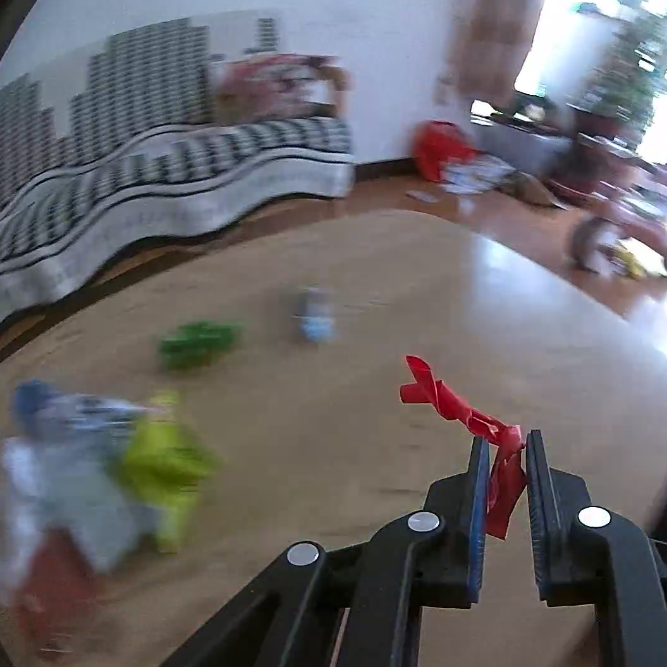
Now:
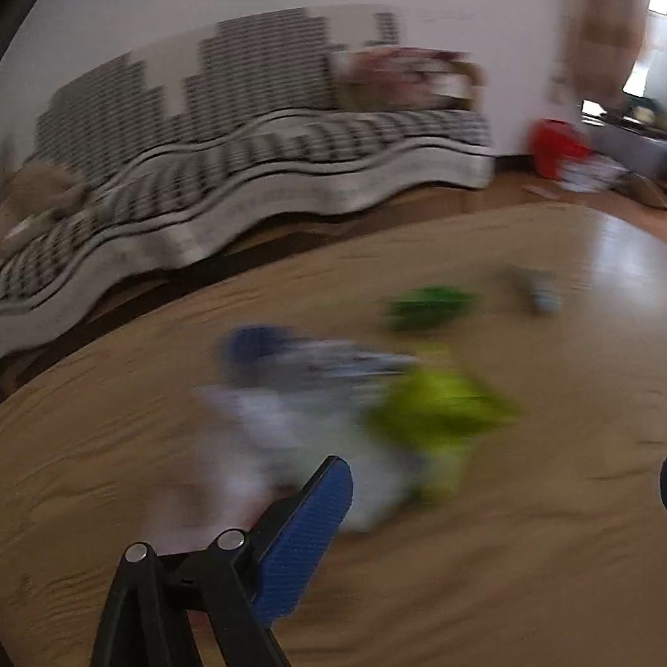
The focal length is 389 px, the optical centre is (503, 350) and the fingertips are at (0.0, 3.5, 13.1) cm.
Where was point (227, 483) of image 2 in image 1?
[16, 524]
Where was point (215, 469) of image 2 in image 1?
[9, 511]
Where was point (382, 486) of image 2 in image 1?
[119, 534]
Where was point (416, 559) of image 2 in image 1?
[156, 604]
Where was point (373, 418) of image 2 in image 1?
[114, 467]
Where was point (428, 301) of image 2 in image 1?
[186, 340]
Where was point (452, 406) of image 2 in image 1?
[158, 458]
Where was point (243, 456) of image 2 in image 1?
[18, 501]
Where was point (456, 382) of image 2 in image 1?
[173, 431]
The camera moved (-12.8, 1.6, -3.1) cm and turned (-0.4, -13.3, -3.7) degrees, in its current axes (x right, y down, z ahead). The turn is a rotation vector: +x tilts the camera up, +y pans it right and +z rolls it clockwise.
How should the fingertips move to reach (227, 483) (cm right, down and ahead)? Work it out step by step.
Same point in image 1: (16, 524)
Lens distortion: too large to triangulate
Estimated depth ≈ 15.1 cm
Right of the camera ≈ -13.8 cm
Down from the camera ≈ 6.7 cm
Offset = (right, down, depth) − fingertips = (-13.8, 6.7, 15.1) − (0.0, 3.5, 13.1) = (-13.8, 3.2, 2.0) cm
Between the fingers? no
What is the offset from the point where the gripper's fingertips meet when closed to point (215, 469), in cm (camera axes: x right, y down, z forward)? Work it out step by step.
Same point in image 1: (9, 511)
Lens distortion: too large to triangulate
Estimated depth ≈ 15.3 cm
Right of the camera ≈ -14.8 cm
Down from the camera ≈ 6.2 cm
Offset = (right, down, depth) − fingertips = (-14.8, 6.2, 15.3) − (0.0, 3.5, 13.1) = (-14.8, 2.7, 2.2) cm
Between the fingers? no
